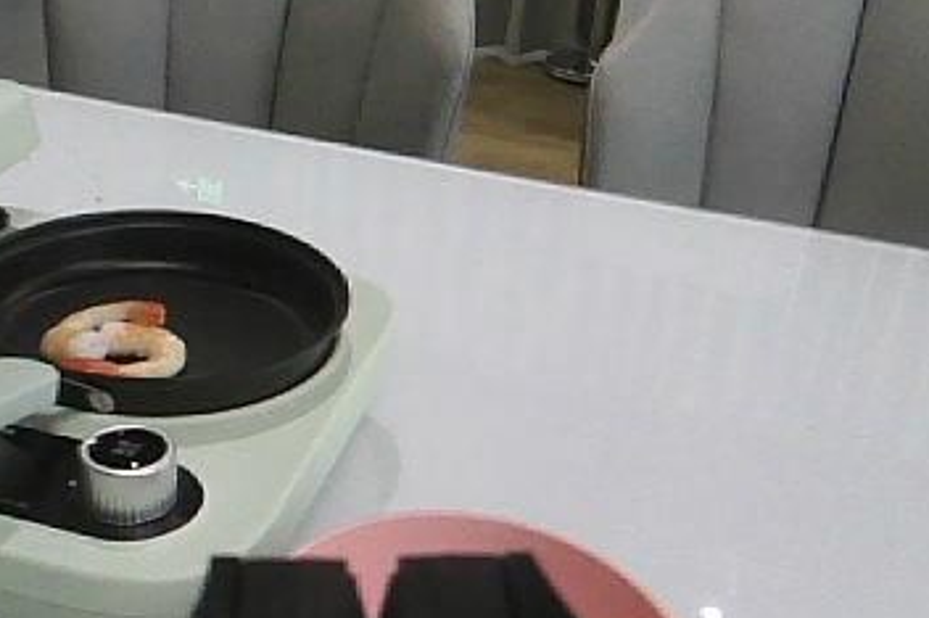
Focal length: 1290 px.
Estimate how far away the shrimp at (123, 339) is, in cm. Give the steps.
Actual size ≈ 5.5 cm
Opposite edges: (43, 339), (180, 339)
Size in pixels = 180 − 43 = 137 px
Distance = focal length × actual size ÷ size in pixels = 1290 × 5.5 ÷ 137 = 51.8 cm
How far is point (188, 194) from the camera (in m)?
0.85
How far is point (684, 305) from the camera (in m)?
0.76
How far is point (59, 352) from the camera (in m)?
0.52
